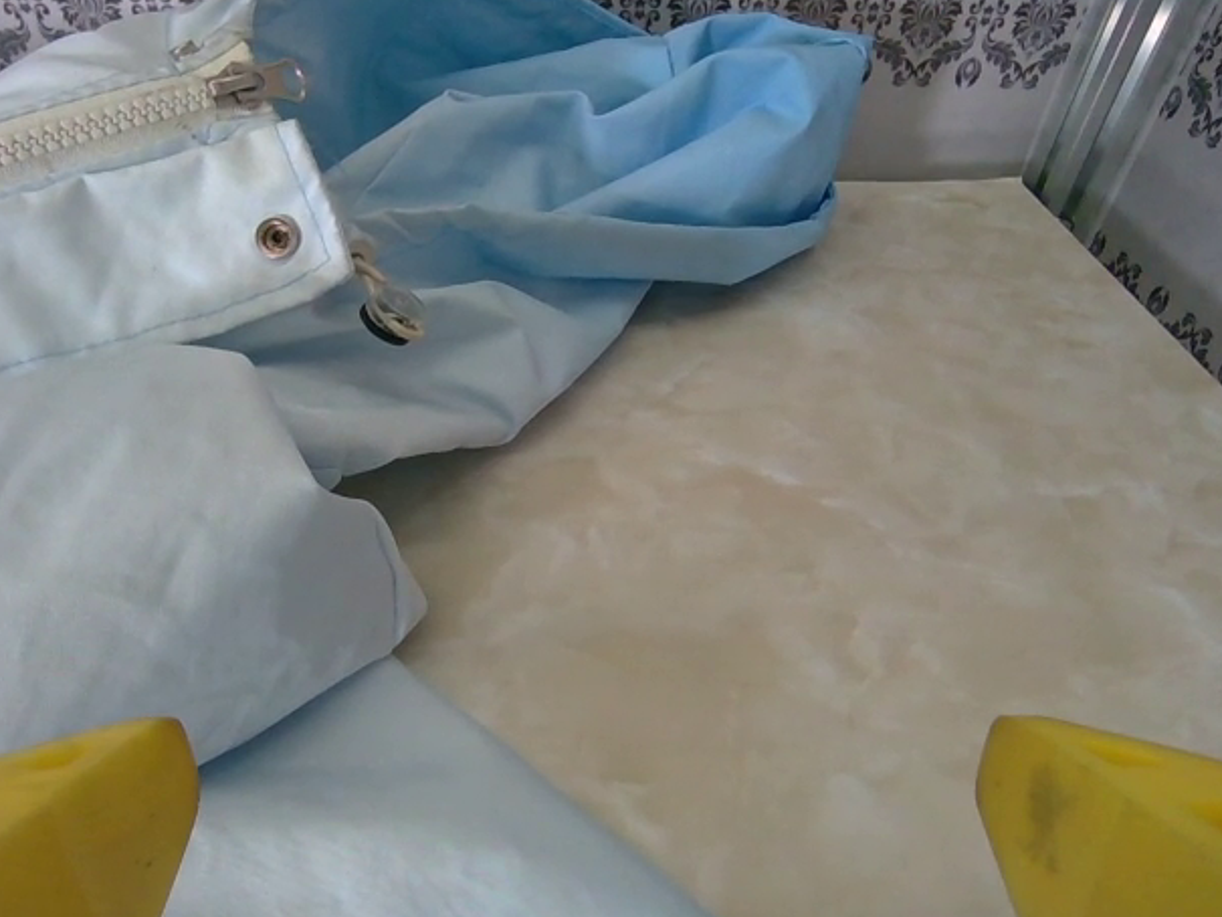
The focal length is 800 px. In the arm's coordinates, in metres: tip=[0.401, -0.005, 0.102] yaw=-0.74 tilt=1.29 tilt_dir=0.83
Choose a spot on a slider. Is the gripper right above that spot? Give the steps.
Slider: pixel (257, 83)
Spot straight below the gripper: below the picture
Gap right in the picture: about -0.086 m
Gap up in the picture: about 0.175 m
Picture right, in the arm's axes = (cos(yaw), sin(yaw)) = (cos(-0.74), sin(-0.74)) = (0.738, -0.674)
Picture up, in the arm's axes = (-sin(yaw), cos(yaw)) = (0.674, 0.738)
Move = gap right * picture right + gap up * picture up = -0.086 * (0.738, -0.674) + 0.175 * (0.674, 0.738) = (0.054, 0.187) m
Target = tip + move = (0.401, -0.005) + (0.054, 0.187) = (0.455, 0.182) m
Length of the move = sqrt(0.054^2 + 0.187^2) = 0.195 m
Lined up (within 0.02 m)? 0.195 >= 0.02, so no
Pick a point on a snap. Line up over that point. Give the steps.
Snap: pixel (275, 233)
Spot straight below the gripper: below the picture
Gap right in the picture: about -0.080 m
Gap up in the picture: about 0.145 m
Picture right, in the arm's axes = (cos(yaw), sin(yaw)) = (cos(-0.74), sin(-0.74)) = (0.738, -0.674)
Picture up, in the arm's axes = (-sin(yaw), cos(yaw)) = (0.674, 0.738)
Move = gap right * picture right + gap up * picture up = -0.080 * (0.738, -0.674) + 0.145 * (0.674, 0.738) = (0.039, 0.161) m
Target = tip + move = (0.401, -0.005) + (0.039, 0.161) = (0.440, 0.156) m
Length of the move = sqrt(0.039^2 + 0.161^2) = 0.166 m
Lined up already (within 0.02 m)? 0.166 >= 0.02, so no
